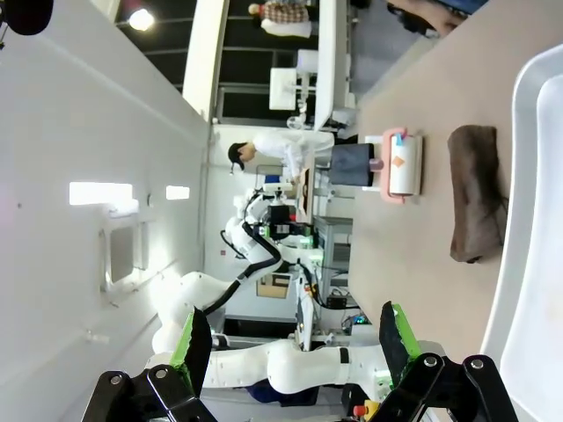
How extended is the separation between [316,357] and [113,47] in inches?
114.00

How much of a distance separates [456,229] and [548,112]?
7.25 inches

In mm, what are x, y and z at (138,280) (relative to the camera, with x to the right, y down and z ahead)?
(-1545, 673, 3212)

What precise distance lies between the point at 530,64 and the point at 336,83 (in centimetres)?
157.1

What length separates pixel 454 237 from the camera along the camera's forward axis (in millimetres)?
376

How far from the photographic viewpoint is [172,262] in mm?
4300

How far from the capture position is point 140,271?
326.0cm

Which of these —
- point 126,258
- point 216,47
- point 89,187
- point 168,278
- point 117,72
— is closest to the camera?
point 89,187

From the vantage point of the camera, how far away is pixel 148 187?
344.9 cm

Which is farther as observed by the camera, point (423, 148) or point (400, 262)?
point (400, 262)

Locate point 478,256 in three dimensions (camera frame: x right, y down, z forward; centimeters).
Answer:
(23.1, 4.5, 32.6)

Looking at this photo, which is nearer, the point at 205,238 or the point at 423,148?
the point at 423,148

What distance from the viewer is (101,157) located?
2.442 meters

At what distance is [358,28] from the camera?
366.6 cm

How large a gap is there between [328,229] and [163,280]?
2.541m

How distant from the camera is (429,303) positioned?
18.78 inches

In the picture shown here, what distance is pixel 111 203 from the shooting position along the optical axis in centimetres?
264.6

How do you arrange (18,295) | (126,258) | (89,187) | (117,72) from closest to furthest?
(18,295)
(89,187)
(117,72)
(126,258)

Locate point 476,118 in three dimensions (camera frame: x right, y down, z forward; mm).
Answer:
(262, -134, 363)

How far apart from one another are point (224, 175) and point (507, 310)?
577.5 centimetres

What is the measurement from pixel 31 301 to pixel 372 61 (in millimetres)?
3802

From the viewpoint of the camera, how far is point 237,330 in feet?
19.139

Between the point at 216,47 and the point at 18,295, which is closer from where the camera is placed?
the point at 18,295
